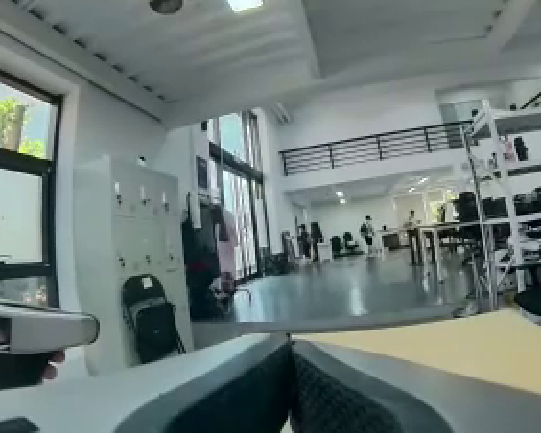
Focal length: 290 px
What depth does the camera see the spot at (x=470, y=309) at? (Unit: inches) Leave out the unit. 80.2
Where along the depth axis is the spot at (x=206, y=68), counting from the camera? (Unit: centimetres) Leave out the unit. 251.8
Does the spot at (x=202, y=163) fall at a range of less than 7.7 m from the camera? yes
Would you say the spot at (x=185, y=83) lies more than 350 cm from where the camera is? no
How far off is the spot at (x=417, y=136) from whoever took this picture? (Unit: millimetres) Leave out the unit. 4180
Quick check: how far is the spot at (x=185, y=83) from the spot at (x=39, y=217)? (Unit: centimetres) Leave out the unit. 181.3
